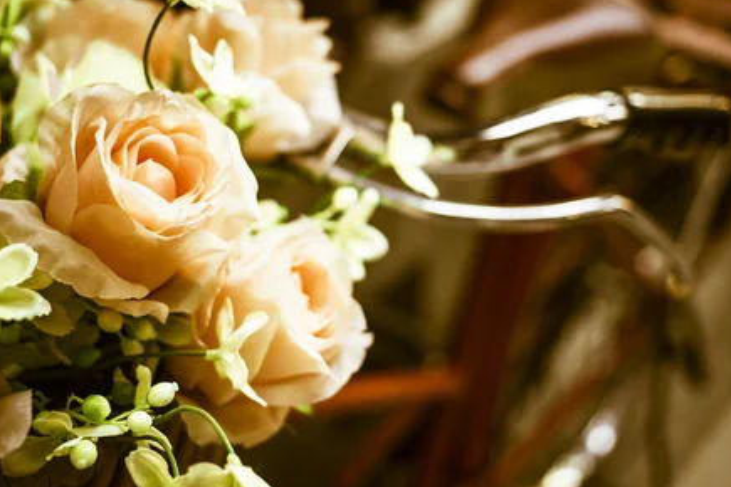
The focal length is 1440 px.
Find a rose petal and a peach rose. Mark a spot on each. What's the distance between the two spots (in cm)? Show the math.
Rose petal: pixel (59, 252), depth ≈ 46.7 cm
Peach rose: pixel (128, 193), depth ≈ 47.3 cm
Difference across the image ≈ 2.9 cm
Depth difference = 47.3 - 46.7 = 0.6 cm
Distance = √(difference across the image² + depth difference²) = √(2.9² + 0.6²) = 3.0 cm
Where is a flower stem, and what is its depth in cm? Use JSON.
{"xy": [5, 7], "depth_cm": 56.4}
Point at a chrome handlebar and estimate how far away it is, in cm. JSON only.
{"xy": [540, 146], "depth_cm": 66.8}
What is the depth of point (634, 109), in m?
0.69
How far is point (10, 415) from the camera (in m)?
0.45
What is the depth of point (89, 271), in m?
0.47
